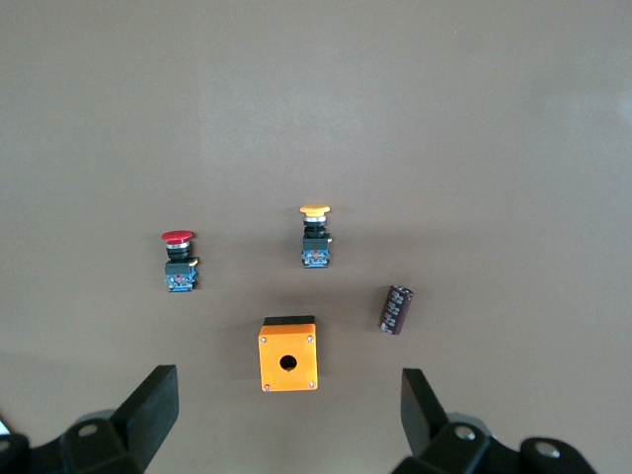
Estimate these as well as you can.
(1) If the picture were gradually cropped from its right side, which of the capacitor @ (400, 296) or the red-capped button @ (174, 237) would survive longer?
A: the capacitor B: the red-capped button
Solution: B
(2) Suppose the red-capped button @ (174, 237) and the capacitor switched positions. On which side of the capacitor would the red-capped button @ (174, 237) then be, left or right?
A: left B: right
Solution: B
